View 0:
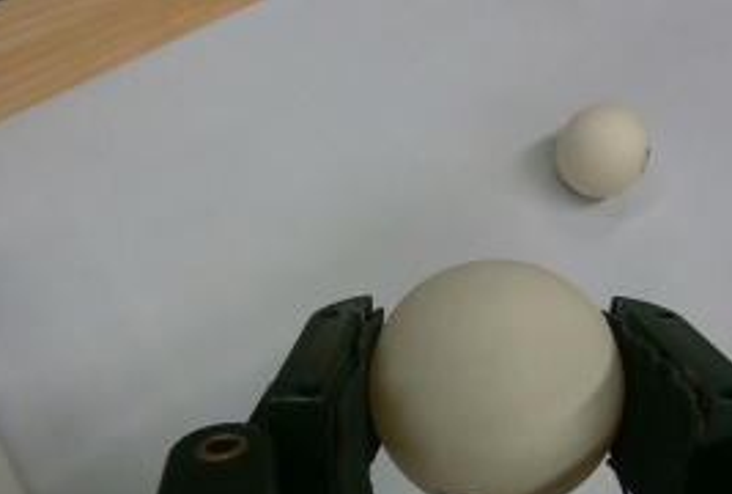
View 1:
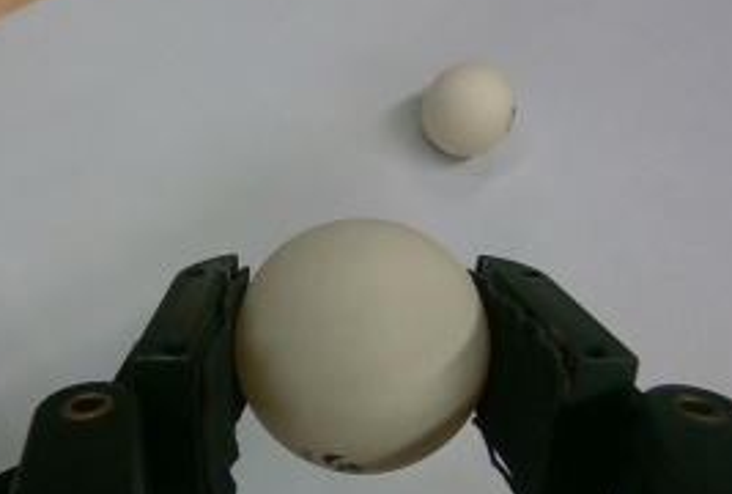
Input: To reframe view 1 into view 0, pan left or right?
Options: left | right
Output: left
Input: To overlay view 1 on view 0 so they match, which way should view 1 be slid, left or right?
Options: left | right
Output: right
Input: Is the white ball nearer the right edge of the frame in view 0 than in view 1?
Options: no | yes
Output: yes
